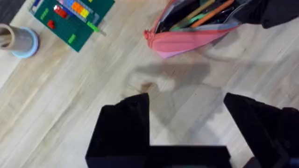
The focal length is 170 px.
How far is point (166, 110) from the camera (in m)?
0.416
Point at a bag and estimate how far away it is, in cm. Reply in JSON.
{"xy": [186, 39], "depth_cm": 33.8}
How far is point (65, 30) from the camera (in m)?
0.439
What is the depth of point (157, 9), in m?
0.416
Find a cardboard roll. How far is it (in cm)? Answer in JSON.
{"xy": [16, 39], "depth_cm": 39.3}
